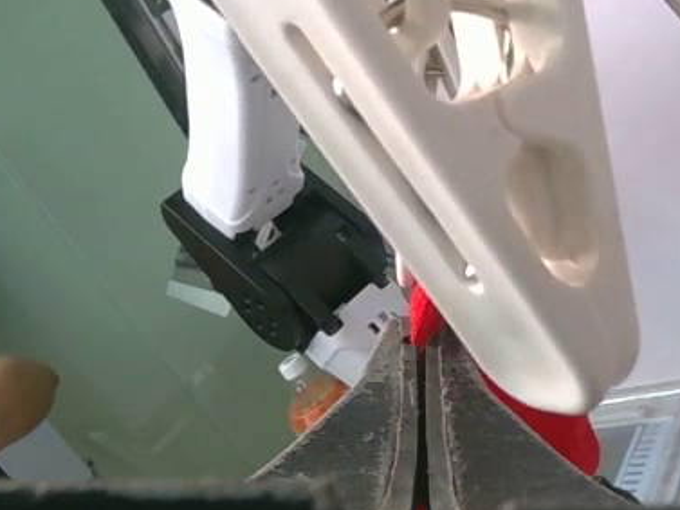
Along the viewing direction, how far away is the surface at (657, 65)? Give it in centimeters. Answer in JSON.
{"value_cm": 60.5}
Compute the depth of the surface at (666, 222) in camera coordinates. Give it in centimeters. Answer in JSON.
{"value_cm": 67.8}
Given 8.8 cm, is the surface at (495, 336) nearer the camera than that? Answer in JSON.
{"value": false}
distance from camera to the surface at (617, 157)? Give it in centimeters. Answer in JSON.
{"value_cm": 67.2}
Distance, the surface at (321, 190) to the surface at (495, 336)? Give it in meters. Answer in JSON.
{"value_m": 0.404}
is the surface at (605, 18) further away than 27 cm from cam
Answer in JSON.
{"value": true}
